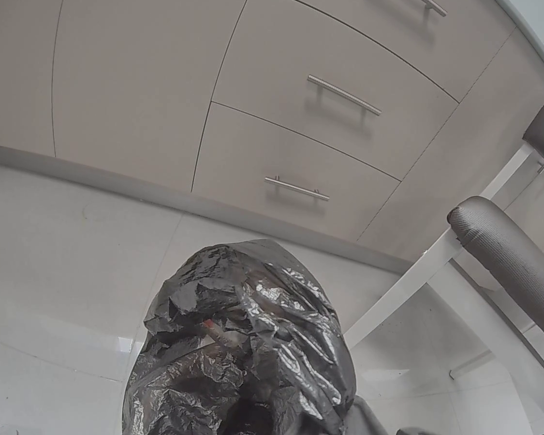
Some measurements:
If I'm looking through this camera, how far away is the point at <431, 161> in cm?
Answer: roughly 51.3 centimetres
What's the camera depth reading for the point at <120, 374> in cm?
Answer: roughly 36.2 centimetres
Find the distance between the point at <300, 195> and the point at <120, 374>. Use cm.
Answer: roughly 52.4 centimetres
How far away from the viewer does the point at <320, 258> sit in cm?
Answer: roughly 76.2 centimetres
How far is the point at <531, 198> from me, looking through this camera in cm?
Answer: roughly 50.7 centimetres
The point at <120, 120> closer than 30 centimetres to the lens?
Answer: no
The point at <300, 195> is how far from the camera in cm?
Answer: roughly 60.7 centimetres
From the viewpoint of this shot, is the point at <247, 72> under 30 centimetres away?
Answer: no
